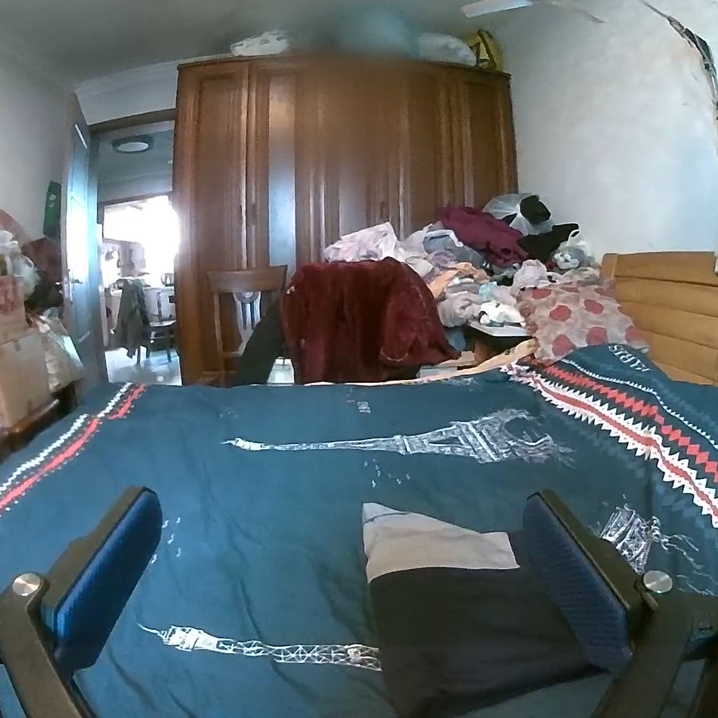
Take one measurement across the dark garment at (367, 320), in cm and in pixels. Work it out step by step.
True size ~ 67.9 cm
Edges: (283, 326), (438, 316)
Size in pixels = sqrt((438 - 283)**2 + (326 - 316)**2) = 155 px
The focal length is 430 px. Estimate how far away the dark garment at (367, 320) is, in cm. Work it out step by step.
Distance = focal length * true size / size in pixels = 430 * 67.9 / 155 = 188.4 cm
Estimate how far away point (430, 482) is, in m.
0.833
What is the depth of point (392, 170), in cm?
230.8
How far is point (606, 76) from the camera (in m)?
1.311
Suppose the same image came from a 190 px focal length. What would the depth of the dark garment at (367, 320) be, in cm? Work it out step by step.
Distance = focal length * true size / size in pixels = 190 * 67.9 / 155 = 83.2 cm
